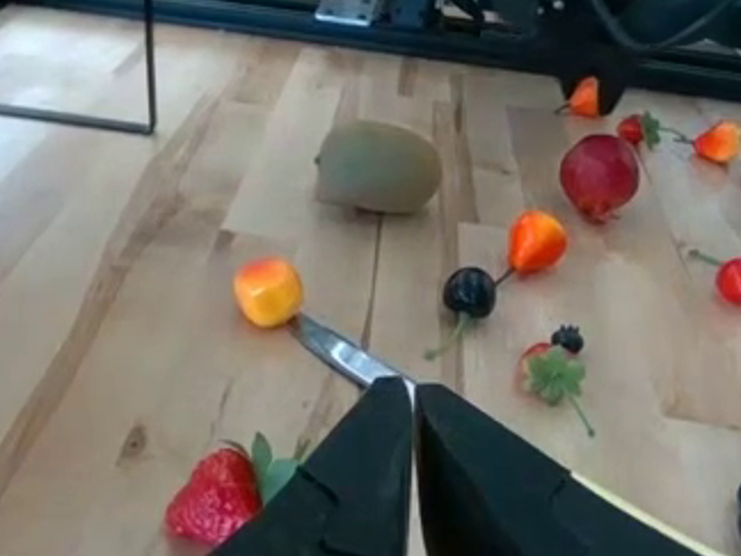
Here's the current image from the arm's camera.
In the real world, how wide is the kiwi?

roughly 7.0 cm

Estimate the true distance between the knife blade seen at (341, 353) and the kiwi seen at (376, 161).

roughly 13.3 cm

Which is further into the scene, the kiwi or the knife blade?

the kiwi

